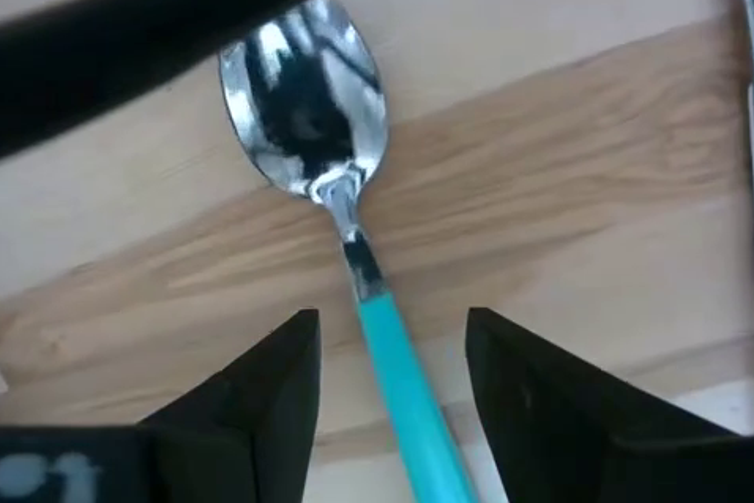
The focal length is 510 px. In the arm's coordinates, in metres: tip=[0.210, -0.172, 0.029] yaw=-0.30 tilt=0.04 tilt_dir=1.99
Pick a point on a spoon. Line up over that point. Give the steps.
Spoon: at (302, 81)
Going straight down, the gripper lands at: (390, 262)
Error right in the image ≈ -0.023 m
Error up in the image ≈ 0.050 m
Image right, in the arm's axes = (cos(yaw), sin(yaw)) = (cos(-0.30), sin(-0.30)) = (0.955, -0.296)
Image up, in the arm's axes = (-sin(yaw), cos(yaw)) = (0.296, 0.955)
Move = error right · image right + error up · image up = -0.023 · (0.955, -0.296) + 0.050 · (0.296, 0.955) = (-0.007, 0.055) m
Target = tip + move = (0.210, -0.172) + (-0.007, 0.055) = (0.203, -0.117) m
Distance to move = √((-0.007)² + 0.055²) = 0.055 m
Lined up already (within 0.02 m)? 0.055 ≥ 0.02, so no
